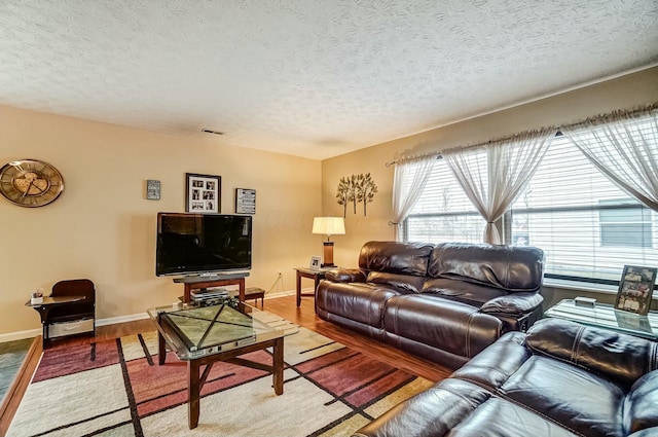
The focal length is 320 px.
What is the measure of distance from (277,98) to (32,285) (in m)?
3.20

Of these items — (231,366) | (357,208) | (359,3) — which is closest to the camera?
(359,3)

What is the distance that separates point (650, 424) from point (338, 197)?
4493mm

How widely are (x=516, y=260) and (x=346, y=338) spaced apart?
175 cm

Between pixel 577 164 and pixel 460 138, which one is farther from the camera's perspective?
pixel 460 138

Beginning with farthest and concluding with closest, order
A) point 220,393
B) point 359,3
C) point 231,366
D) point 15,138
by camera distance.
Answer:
1. point 15,138
2. point 231,366
3. point 220,393
4. point 359,3

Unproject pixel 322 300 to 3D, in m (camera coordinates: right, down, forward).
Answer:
(-0.08, 0.94, 3.62)

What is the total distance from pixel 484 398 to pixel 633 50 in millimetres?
2647

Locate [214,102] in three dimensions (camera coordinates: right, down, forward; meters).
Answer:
(-1.13, -1.15, 3.11)

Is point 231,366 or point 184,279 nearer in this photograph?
point 231,366

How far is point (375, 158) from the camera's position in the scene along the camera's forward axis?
4695mm

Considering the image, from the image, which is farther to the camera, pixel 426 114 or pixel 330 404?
pixel 426 114

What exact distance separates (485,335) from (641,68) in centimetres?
244

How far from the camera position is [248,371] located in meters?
2.44

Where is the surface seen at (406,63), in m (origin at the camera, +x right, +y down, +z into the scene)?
(0.59, -1.18, 2.39)

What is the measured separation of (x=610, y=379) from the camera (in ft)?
4.83

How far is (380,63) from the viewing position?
2.38m

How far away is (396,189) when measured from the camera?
4289 millimetres

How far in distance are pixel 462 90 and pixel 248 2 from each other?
6.65 ft

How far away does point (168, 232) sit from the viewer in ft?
12.2

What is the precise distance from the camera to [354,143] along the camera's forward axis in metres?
4.62

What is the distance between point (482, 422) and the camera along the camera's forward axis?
1115 millimetres

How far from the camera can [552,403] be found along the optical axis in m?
1.24
